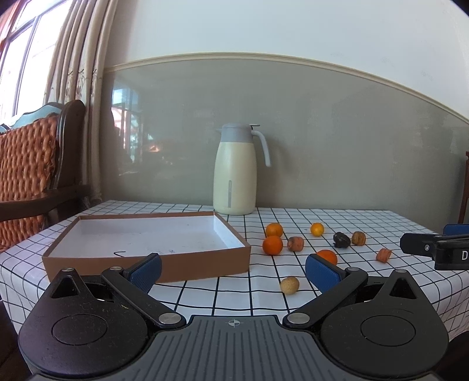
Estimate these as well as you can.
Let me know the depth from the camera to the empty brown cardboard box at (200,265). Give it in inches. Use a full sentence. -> The camera sees the empty brown cardboard box at (200,265) at a depth of 12.3 inches.
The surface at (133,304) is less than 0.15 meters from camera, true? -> Yes.
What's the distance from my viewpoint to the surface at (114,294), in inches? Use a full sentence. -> The depth of the surface at (114,294) is 2.9 inches.
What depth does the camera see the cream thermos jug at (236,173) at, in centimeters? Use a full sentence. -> The camera sees the cream thermos jug at (236,173) at a depth of 63.1 centimeters.
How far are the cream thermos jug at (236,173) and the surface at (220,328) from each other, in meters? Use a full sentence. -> In the real scene, the cream thermos jug at (236,173) and the surface at (220,328) are separated by 0.587 meters, point to point.
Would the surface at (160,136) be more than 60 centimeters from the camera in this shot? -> Yes.
